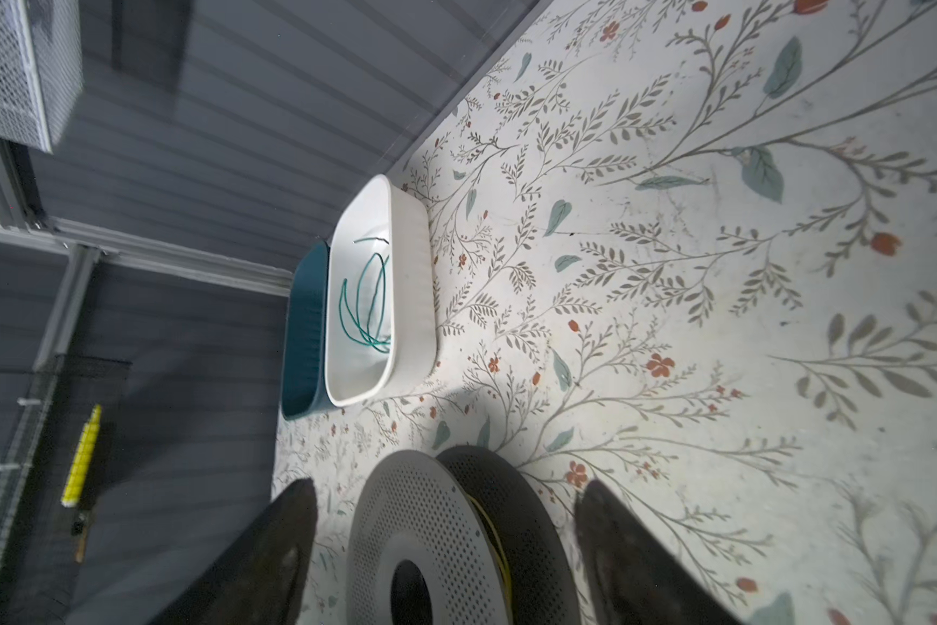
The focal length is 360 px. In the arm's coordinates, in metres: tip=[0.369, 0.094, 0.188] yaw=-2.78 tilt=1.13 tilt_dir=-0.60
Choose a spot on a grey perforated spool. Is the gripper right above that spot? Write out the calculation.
Grey perforated spool: at (418, 522)
Going straight down, the gripper lands at: (689, 469)
Gap right in the picture ≈ -0.168 m
Gap up in the picture ≈ -0.038 m
Picture right, in the arm's axes = (cos(yaw), sin(yaw)) = (cos(-2.78), sin(-2.78)) = (-0.935, -0.354)
Picture up, in the arm's axes = (-sin(yaw), cos(yaw)) = (0.354, -0.935)
Move = gap right * picture right + gap up * picture up = -0.168 * (-0.935, -0.354) + (-0.038) * (0.354, -0.935) = (0.144, 0.095) m
Goal = tip + move = (0.369, 0.094) + (0.144, 0.095) = (0.513, 0.189) m
Distance to move = sqrt(0.144^2 + 0.095^2) = 0.173 m
Lined up (within 0.02 m)? 0.173 >= 0.02, so no
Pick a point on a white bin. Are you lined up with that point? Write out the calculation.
White bin: at (367, 372)
Going straight down, the gripper lands at: (689, 469)
Gap right in the picture ≈ -0.352 m
Gap up in the picture ≈ 0.095 m
Picture right, in the arm's axes = (cos(yaw), sin(yaw)) = (cos(-2.78), sin(-2.78)) = (-0.935, -0.354)
Picture up, in the arm's axes = (-sin(yaw), cos(yaw)) = (0.354, -0.935)
Move = gap right * picture right + gap up * picture up = -0.352 * (-0.935, -0.354) + 0.095 * (0.354, -0.935) = (0.363, 0.036) m
Goal = tip + move = (0.369, 0.094) + (0.363, 0.036) = (0.732, 0.130) m
Distance to move = sqrt(0.363^2 + 0.036^2) = 0.365 m
Lined up (within 0.02 m)? 0.365 >= 0.02, so no
